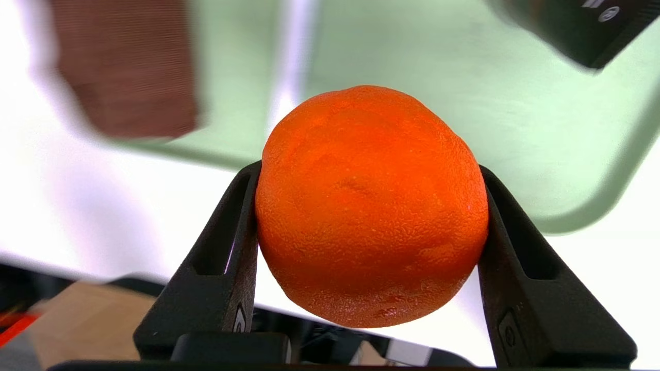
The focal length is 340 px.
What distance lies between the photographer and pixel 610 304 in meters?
0.245

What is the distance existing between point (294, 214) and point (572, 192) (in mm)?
209

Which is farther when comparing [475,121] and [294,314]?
[294,314]

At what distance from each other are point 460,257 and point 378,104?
0.047 m

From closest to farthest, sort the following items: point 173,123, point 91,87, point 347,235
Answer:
1. point 347,235
2. point 91,87
3. point 173,123

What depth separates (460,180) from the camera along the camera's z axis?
0.087 meters

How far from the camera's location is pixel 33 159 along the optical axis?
0.955 ft

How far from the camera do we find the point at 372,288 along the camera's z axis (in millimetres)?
86

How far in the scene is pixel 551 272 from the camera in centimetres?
8.0

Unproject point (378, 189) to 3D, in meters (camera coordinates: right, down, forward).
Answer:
(0.011, 0.001, 0.083)

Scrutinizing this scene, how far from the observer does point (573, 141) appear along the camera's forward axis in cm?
20.1

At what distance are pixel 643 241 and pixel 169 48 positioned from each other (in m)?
0.323

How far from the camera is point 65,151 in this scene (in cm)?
28.0

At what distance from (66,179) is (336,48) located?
10.45 inches

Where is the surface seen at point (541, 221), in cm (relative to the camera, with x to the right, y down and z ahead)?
(14.2, 2.3, 22.7)

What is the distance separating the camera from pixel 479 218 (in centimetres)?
8.8

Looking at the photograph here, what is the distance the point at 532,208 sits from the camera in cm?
22.4

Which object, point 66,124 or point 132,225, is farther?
point 132,225

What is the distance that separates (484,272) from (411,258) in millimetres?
28

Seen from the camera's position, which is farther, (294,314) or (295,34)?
(294,314)

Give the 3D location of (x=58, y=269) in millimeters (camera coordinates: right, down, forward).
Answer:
(-290, 86, 350)

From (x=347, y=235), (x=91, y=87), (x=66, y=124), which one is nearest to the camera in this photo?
(x=347, y=235)

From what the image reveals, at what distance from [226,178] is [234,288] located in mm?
196
